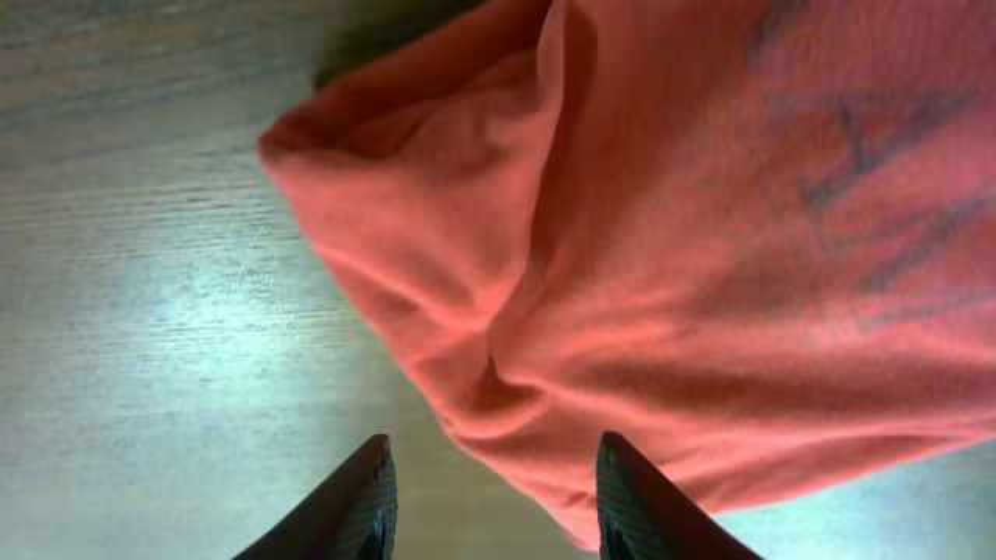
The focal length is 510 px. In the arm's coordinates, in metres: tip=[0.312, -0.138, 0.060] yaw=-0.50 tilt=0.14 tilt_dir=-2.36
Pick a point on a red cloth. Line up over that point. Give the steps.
Red cloth: at (641, 199)
Spot straight below the gripper: (505, 291)
Error right in the image ≈ 0.035 m
Error up in the image ≈ 0.025 m
Image right, in the arm's axes = (cos(yaw), sin(yaw)) = (cos(-0.50), sin(-0.50)) = (0.878, -0.479)
Image up, in the arm's axes = (-sin(yaw), cos(yaw)) = (0.479, 0.878)
Move = error right · image right + error up · image up = 0.035 · (0.878, -0.479) + 0.025 · (0.479, 0.878) = (0.043, 0.005) m
New position = tip + move = (0.312, -0.138) + (0.043, 0.005) = (0.355, -0.133) m
Length of the move = √(0.043² + 0.005²) = 0.043 m
Lined up already (within 0.02 m)? 0.043 ≥ 0.02, so no
